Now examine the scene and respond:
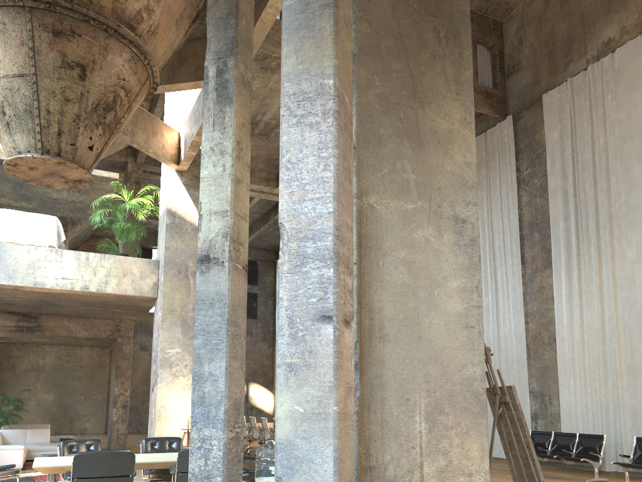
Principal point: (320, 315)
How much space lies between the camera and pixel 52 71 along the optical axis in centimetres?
503

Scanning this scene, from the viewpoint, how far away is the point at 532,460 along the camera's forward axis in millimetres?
4095

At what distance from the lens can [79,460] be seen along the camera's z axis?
18.8 feet

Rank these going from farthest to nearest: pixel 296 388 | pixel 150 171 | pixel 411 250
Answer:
pixel 150 171 > pixel 411 250 > pixel 296 388

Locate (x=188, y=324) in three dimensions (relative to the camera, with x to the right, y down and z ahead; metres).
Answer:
(-2.41, 0.17, 10.02)

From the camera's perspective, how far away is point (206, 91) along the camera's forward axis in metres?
4.77

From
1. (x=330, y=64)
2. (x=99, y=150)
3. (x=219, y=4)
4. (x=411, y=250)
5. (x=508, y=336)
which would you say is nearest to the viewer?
(x=330, y=64)

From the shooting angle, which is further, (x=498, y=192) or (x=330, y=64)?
(x=498, y=192)

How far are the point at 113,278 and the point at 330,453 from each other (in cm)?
837

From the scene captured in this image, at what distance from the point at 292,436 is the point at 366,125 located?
2.32 metres

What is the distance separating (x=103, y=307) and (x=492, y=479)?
34.2ft

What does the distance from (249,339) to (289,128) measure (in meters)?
25.5

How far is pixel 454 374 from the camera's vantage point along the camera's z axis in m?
3.92

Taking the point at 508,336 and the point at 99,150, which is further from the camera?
the point at 508,336

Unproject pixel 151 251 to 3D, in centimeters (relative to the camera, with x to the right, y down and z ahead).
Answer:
(-818, -306, 2657)

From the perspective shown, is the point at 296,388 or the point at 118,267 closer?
the point at 296,388

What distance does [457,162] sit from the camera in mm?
4215

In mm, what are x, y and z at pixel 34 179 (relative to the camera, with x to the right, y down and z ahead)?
(-2946, -1399, 5658)

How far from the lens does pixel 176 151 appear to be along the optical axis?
10109mm

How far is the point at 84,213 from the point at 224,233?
1113cm

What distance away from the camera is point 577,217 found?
12065 mm

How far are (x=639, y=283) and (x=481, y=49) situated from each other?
317 inches

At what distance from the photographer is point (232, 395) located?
4.36 metres
